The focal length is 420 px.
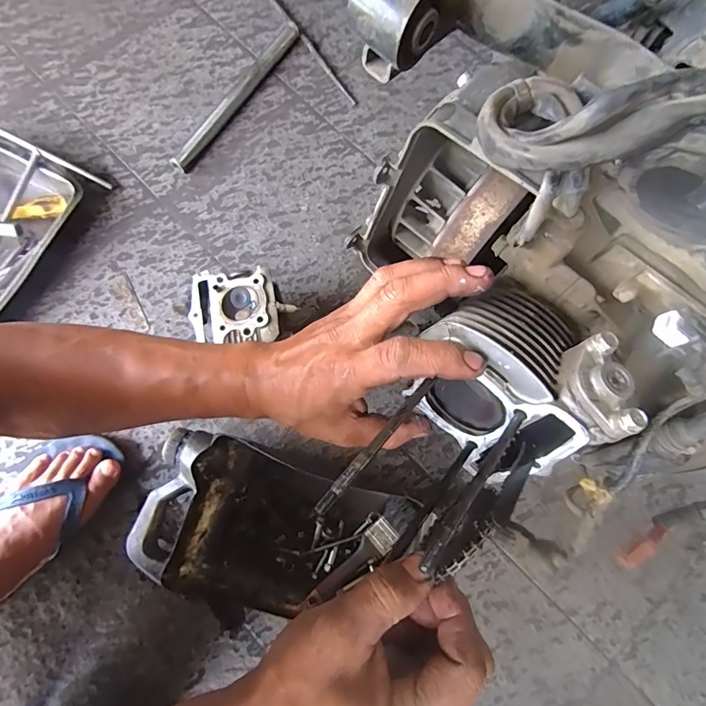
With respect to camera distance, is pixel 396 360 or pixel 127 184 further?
pixel 127 184

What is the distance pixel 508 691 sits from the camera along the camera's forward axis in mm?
496

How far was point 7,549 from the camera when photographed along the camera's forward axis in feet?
1.493

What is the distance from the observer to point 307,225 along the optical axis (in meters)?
0.669

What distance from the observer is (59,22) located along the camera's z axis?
2.494ft

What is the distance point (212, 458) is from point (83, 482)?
154 millimetres

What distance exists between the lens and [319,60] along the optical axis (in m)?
0.753

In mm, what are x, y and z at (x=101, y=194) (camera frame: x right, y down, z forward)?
(-387, -240, 663)

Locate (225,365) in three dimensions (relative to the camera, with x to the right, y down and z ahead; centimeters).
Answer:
(-8.9, 1.0, 29.6)

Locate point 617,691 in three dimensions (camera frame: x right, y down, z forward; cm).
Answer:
(32.1, 41.4, 49.2)

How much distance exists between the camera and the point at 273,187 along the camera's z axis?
2.254 feet

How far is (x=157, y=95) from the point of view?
724 millimetres

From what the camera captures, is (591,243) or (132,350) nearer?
(591,243)

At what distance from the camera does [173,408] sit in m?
0.308

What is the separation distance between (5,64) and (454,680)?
1035 mm

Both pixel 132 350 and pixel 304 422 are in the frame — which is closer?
pixel 304 422

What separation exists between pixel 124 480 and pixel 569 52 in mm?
615

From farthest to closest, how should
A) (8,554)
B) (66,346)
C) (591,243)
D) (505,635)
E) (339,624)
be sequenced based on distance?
(505,635) → (8,554) → (66,346) → (591,243) → (339,624)

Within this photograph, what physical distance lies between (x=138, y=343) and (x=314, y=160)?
507 millimetres

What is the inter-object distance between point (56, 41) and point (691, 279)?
99.4 centimetres

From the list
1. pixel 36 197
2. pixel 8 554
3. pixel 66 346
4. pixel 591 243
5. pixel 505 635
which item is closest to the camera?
pixel 591 243

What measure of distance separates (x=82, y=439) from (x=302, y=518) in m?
0.302

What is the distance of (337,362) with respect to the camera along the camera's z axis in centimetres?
24.6
